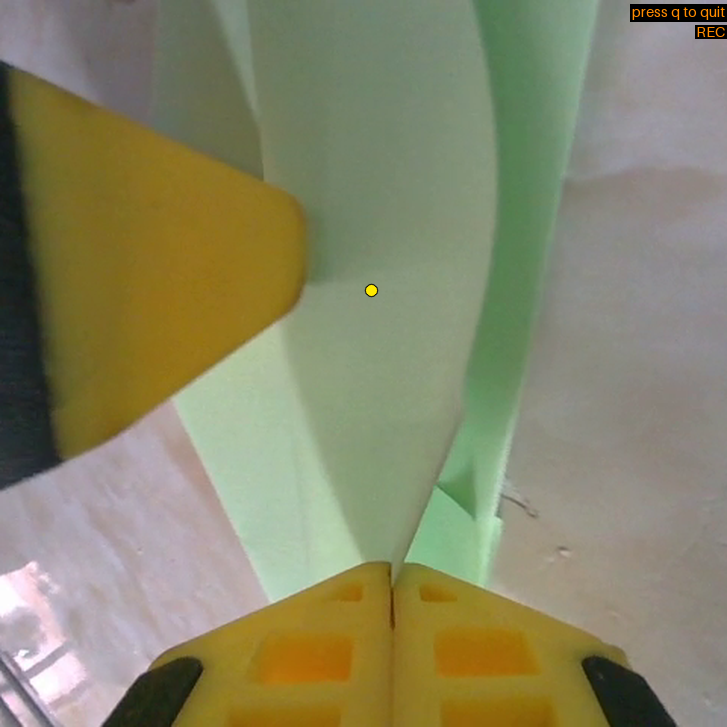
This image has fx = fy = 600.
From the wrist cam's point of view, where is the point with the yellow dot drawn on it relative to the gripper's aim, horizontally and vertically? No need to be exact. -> Go 0 centimetres left and 4 centimetres up.
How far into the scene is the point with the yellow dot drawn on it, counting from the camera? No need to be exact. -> I'd estimate 10 centimetres.
